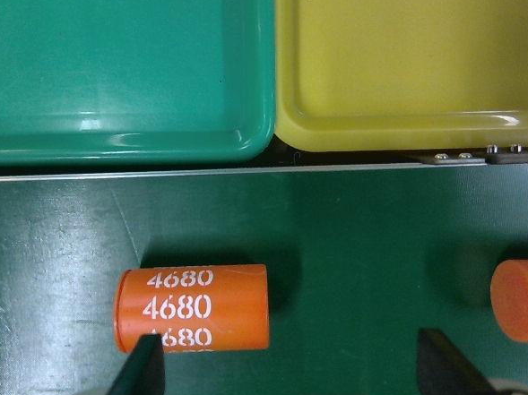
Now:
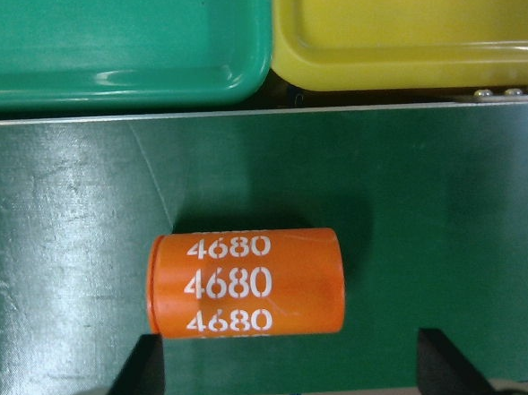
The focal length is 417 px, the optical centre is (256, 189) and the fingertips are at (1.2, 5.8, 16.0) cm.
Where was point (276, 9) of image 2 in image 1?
[279, 87]
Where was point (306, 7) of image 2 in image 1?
[303, 83]
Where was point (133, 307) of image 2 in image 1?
[106, 330]
